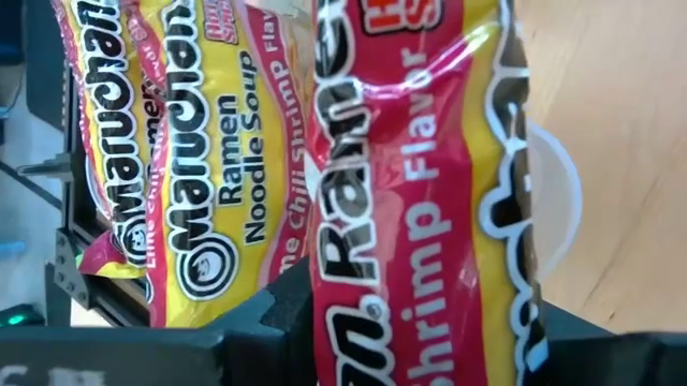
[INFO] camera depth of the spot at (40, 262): 2.483 m
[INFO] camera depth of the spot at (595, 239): 0.154 m
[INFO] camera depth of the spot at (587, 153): 0.151 m
